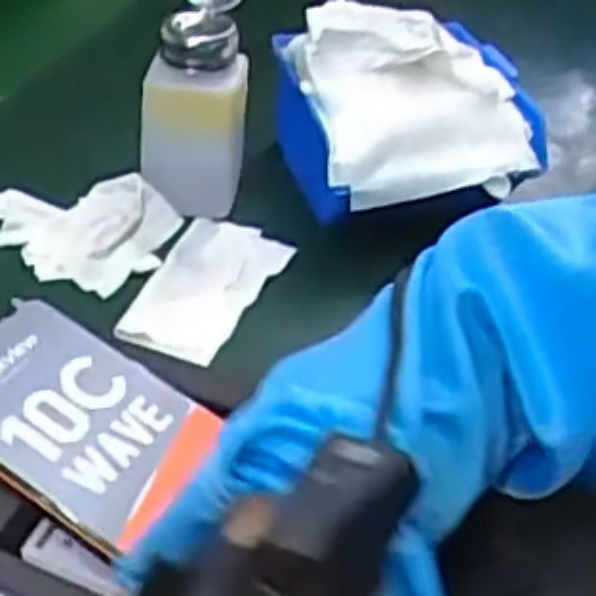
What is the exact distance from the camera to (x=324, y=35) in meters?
0.558

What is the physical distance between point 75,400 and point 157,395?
1.27 inches

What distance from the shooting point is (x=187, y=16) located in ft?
1.765

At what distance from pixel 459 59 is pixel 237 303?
0.589 feet

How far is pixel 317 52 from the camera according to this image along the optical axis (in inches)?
22.01

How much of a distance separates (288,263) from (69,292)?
0.369 ft

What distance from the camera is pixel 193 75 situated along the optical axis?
540mm

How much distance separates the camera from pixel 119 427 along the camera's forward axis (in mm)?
411

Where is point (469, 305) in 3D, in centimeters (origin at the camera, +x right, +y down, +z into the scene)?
(5.6, 0.2, 36.6)

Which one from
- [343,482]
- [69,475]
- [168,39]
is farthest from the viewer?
[168,39]

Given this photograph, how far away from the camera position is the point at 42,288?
1.762ft

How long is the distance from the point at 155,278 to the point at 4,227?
89mm

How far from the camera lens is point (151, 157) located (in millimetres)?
565

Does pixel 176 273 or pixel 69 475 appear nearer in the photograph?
pixel 69 475

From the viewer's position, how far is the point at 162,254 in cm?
56.4

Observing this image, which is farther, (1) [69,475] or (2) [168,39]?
(2) [168,39]

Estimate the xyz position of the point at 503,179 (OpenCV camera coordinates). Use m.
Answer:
(0.103, -0.059, 0.557)

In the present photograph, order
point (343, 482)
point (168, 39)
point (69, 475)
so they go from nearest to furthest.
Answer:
point (343, 482), point (69, 475), point (168, 39)

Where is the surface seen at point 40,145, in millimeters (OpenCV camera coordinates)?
(-156, -93, 648)

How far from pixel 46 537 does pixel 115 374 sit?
0.226 ft

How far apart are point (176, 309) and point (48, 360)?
10.7cm

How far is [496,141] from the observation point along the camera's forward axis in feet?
1.825

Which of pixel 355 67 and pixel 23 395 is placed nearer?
pixel 23 395
